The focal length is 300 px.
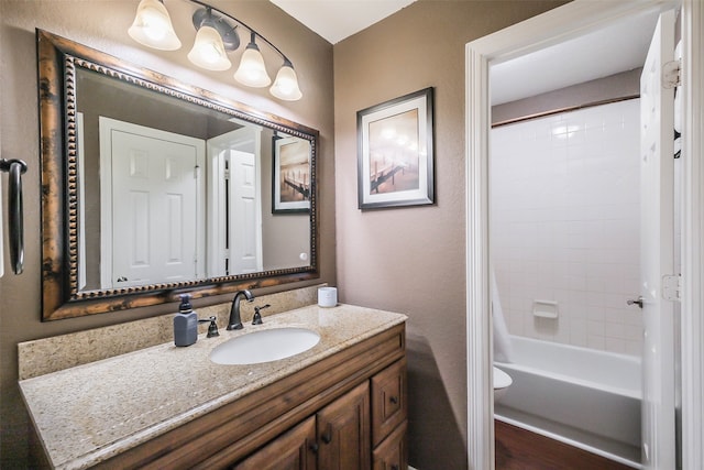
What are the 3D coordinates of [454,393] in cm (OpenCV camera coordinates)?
(50, 77, 148)

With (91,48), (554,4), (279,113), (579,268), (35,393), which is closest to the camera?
(35,393)

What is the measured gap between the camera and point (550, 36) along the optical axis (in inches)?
47.7

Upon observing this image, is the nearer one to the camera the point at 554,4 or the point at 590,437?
the point at 554,4

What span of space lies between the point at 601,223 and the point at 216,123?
8.89 ft

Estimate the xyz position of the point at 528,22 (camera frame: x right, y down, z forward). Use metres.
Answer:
(0.72, -0.86, 1.23)

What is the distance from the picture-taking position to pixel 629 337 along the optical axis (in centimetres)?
223

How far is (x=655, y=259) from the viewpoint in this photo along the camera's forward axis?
1.21 meters

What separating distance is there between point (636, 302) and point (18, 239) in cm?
239

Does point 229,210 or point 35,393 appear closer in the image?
point 35,393

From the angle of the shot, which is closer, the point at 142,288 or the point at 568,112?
the point at 142,288

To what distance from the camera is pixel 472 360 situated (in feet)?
4.58

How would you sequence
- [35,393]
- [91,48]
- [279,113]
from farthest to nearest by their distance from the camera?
[279,113], [91,48], [35,393]

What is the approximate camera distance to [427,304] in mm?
1554

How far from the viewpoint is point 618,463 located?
1719 mm

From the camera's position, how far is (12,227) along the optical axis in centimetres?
67

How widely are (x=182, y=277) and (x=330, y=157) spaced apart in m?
1.08

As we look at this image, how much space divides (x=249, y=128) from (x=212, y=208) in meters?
0.44

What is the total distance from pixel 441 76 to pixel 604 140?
1.68 metres

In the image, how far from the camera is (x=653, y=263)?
123 centimetres

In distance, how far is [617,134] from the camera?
224 cm

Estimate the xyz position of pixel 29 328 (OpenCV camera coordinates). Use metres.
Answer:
(-0.95, 0.28, 0.90)

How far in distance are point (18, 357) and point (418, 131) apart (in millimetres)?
1703
